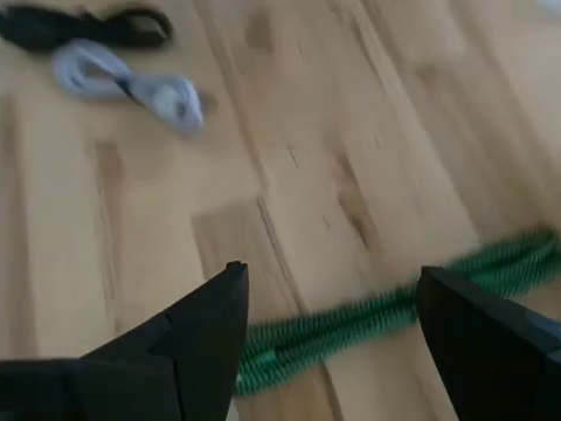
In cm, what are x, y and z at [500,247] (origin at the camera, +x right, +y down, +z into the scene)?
(9.6, 1.6, 15.9)

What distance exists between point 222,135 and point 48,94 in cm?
11.7

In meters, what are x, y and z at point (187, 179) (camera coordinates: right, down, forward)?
(-0.049, -0.016, 0.205)

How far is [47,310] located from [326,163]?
158 millimetres

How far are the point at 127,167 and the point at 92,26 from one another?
9.1 centimetres

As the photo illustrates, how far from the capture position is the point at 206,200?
200 millimetres

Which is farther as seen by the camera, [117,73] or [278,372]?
[117,73]

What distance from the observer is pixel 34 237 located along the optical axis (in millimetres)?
207

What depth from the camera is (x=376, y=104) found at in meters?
0.20

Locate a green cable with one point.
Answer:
(411, 305)

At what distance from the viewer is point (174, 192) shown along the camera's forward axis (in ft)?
0.67

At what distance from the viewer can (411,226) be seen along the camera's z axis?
0.17 metres

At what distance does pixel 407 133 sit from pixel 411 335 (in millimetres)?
96

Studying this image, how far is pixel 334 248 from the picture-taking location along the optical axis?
0.18m

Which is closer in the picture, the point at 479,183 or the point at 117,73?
the point at 479,183

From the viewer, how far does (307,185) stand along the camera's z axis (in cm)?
19.3

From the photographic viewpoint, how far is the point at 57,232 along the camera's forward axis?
207 millimetres

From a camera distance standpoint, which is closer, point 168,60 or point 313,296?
point 313,296
